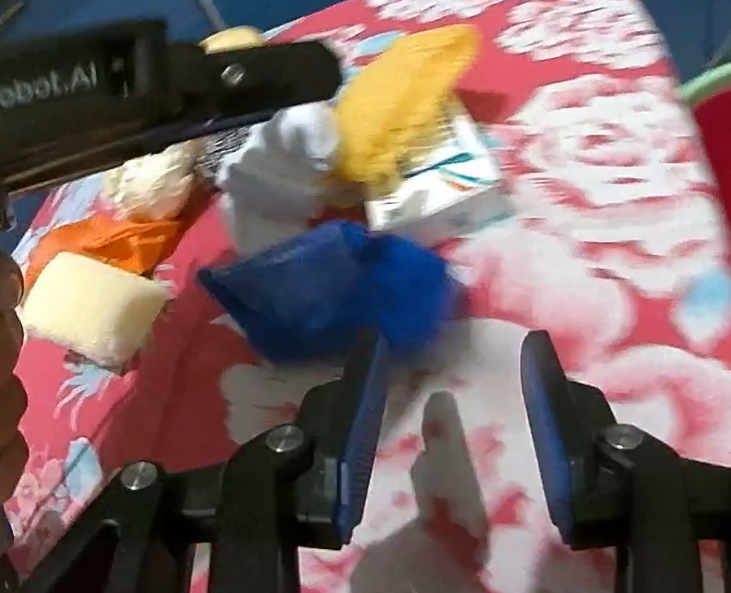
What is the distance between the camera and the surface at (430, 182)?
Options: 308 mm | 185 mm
185 mm
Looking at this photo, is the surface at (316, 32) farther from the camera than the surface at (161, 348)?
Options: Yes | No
Yes
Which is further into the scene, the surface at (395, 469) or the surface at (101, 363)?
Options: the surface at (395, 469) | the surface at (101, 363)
the surface at (101, 363)
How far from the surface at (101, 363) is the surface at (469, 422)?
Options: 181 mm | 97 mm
181 mm
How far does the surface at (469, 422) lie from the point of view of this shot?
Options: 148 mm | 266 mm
148 mm
